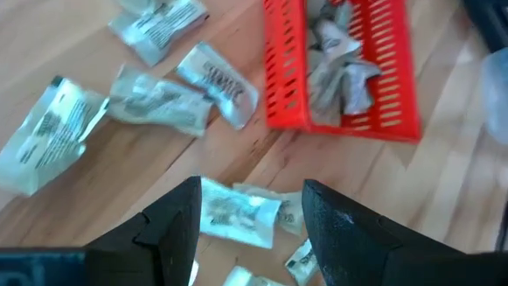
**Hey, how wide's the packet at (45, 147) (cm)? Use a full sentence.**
The breadth of the packet at (45, 147) is about 3.1 cm.

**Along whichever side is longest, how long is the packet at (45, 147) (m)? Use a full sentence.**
Judging from the image, the packet at (45, 147) is about 0.060 m long.

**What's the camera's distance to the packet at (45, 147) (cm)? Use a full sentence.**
From where the picture was taken, the packet at (45, 147) is about 14.0 cm away.

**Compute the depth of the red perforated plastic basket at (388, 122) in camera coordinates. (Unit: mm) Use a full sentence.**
The z-distance from the camera to the red perforated plastic basket at (388, 122) is 221 mm.

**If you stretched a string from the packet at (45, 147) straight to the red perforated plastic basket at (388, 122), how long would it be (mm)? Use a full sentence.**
The packet at (45, 147) and the red perforated plastic basket at (388, 122) sit about 232 mm from each other.

